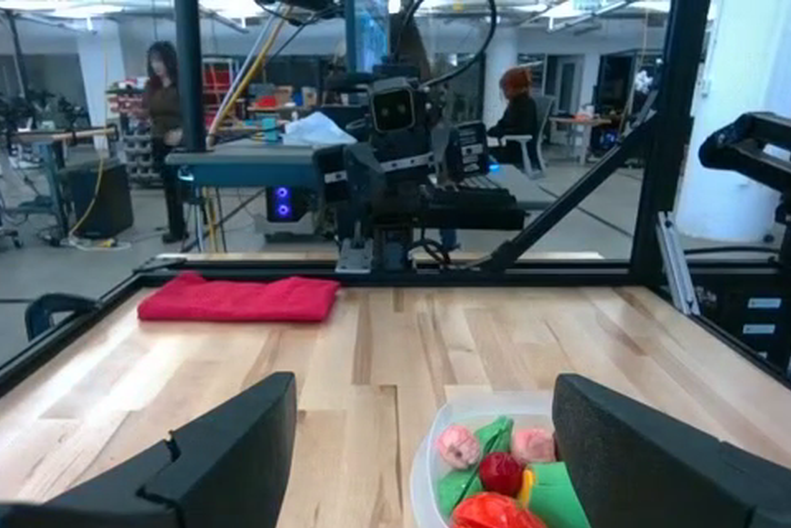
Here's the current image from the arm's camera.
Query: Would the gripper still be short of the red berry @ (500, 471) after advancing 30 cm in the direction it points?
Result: No.
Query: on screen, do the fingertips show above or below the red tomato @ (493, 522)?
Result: Above.
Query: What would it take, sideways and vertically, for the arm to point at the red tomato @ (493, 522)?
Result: Right: 5.0 cm and down: 14.7 cm.
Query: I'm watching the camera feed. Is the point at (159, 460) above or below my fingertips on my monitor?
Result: Below.
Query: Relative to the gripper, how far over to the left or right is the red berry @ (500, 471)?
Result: Right: 6.4 cm.
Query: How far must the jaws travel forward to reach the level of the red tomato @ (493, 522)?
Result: 12.6 cm.
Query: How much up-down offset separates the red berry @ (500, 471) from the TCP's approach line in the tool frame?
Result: Down: 15.5 cm.
